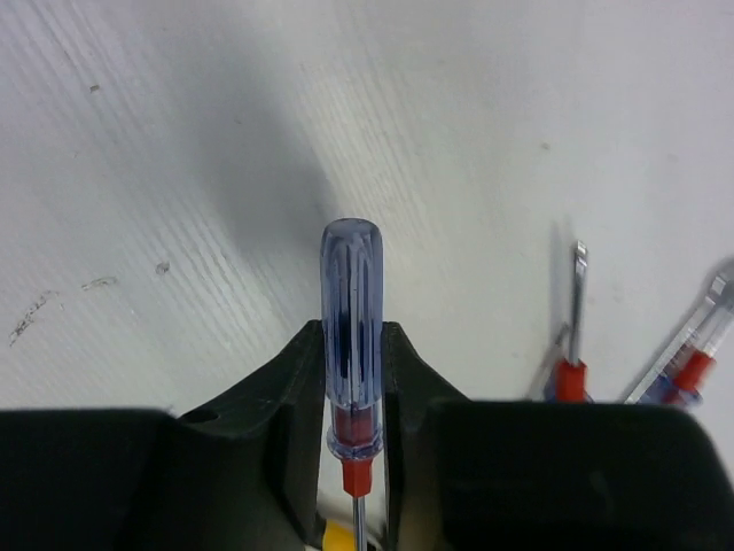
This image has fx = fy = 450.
pixel column 102, row 142 distance from viewpoint: 150 millimeters
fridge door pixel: not found
dist pixel column 577, row 195 to the blue-handled screwdriver near column 352, row 327: 143 millimeters
